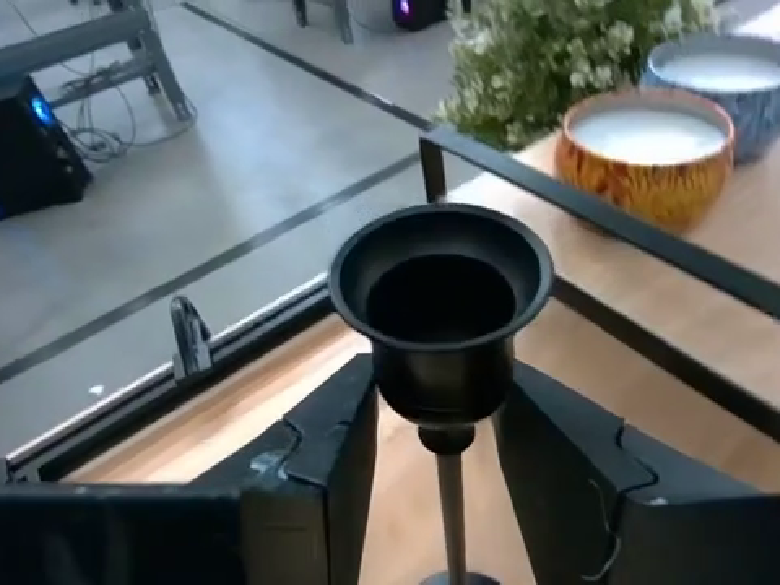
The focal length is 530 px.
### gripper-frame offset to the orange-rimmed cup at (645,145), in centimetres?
right by 8.2 centimetres, up by 4.2 centimetres, forward by 9.8 centimetres

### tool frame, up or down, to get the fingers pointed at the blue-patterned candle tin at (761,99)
up

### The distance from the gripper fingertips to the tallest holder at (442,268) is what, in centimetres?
approx. 2.7 centimetres

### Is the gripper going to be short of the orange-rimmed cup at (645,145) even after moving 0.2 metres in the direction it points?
no

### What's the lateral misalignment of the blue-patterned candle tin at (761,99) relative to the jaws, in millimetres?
right by 134 millimetres

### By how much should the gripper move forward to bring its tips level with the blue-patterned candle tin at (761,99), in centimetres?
approx. 12.0 centimetres

